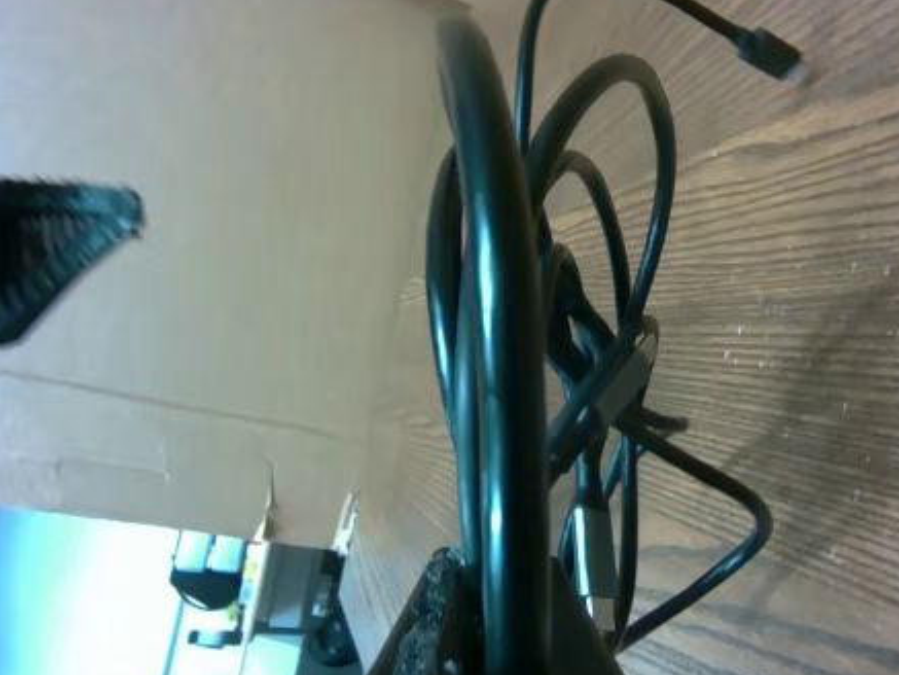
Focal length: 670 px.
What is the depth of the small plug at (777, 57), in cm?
26.4
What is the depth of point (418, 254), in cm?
85.7
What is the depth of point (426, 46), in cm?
94.2
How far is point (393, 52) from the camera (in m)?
0.923
